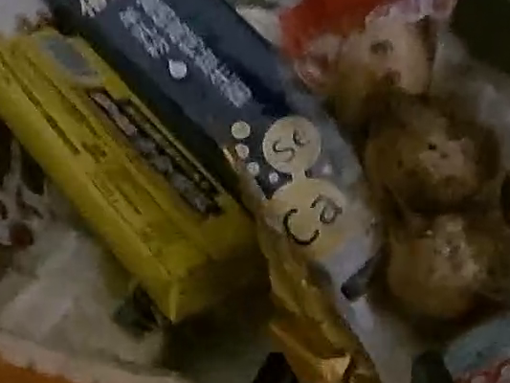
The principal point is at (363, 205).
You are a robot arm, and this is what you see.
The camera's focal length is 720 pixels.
In the camera's frame, with x right, y down, z forward, what is the (x, y, z) position of the brown snack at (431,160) in cm?
=> [1.8, -1.0, 17.6]
